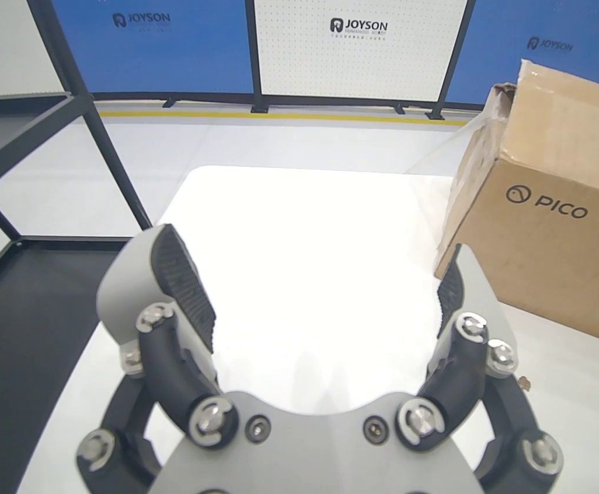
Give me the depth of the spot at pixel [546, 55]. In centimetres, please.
187.0

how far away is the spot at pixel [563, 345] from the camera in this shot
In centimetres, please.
26.8

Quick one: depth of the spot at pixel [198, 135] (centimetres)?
197.1

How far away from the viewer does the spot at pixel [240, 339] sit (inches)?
11.3

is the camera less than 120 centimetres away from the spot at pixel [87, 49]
No.

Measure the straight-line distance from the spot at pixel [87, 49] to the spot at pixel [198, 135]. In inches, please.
39.8

